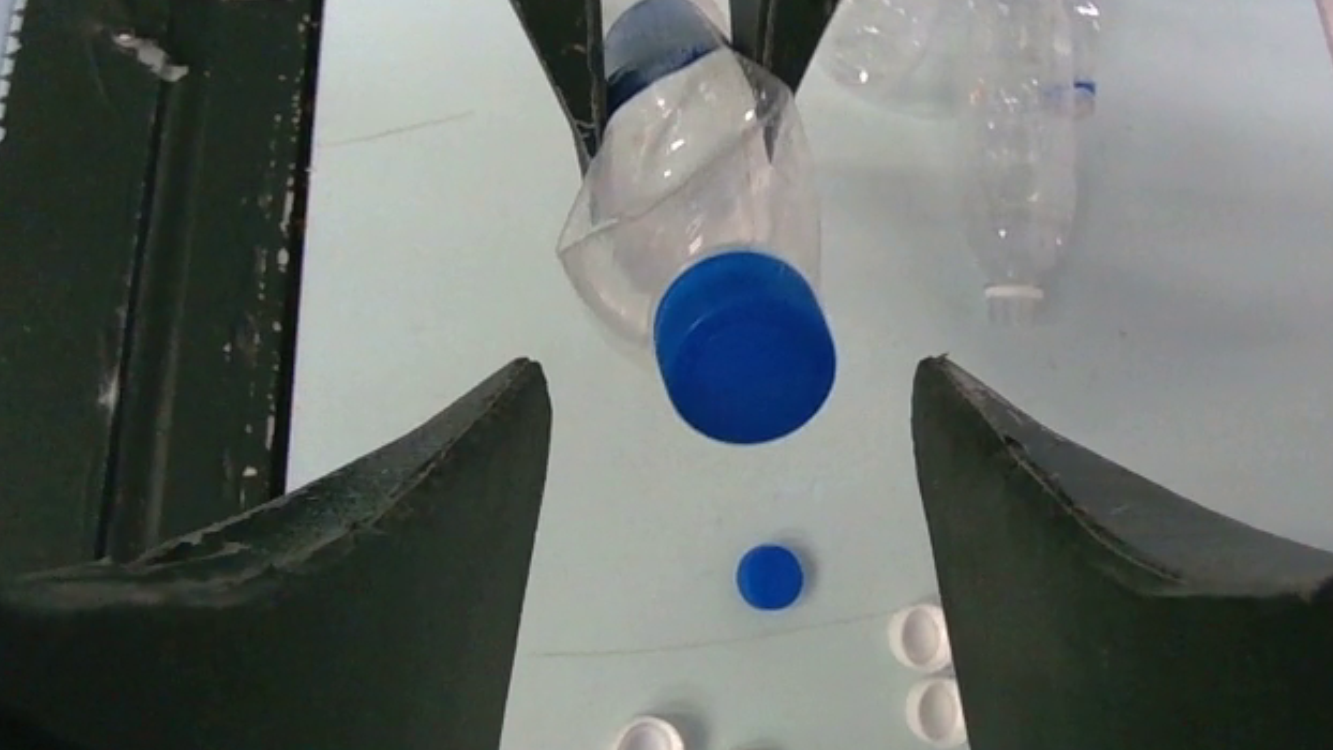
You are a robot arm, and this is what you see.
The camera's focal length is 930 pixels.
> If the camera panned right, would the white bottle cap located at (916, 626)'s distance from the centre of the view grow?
no
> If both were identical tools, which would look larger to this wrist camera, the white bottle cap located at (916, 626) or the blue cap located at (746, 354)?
the blue cap
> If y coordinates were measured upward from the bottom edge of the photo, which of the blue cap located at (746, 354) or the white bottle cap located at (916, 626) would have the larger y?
the blue cap
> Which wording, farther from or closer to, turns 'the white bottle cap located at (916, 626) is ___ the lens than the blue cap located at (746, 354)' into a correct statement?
farther from
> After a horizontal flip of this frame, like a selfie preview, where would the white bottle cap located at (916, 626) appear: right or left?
left
